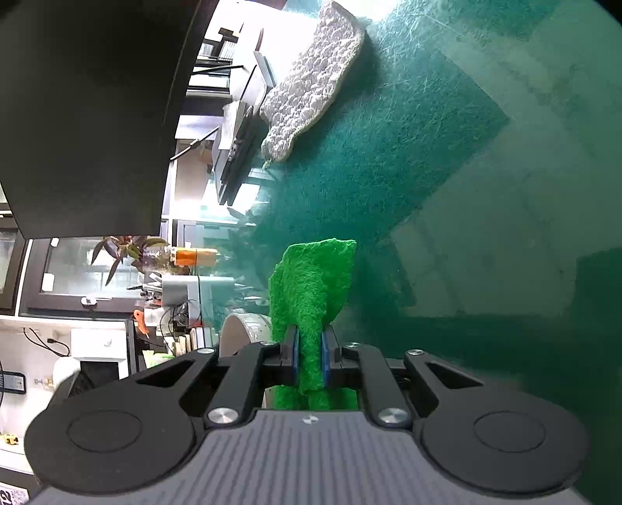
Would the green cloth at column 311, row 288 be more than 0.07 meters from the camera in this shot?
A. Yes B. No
A.

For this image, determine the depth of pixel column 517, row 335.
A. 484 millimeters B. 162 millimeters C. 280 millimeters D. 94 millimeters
D.

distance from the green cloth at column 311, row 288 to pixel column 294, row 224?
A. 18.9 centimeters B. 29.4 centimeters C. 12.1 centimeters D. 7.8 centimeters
C.

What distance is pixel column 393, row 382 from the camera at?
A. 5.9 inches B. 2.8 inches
B.

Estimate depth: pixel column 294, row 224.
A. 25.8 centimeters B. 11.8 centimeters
A.

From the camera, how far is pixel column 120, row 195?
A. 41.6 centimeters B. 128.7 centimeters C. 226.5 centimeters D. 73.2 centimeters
A.

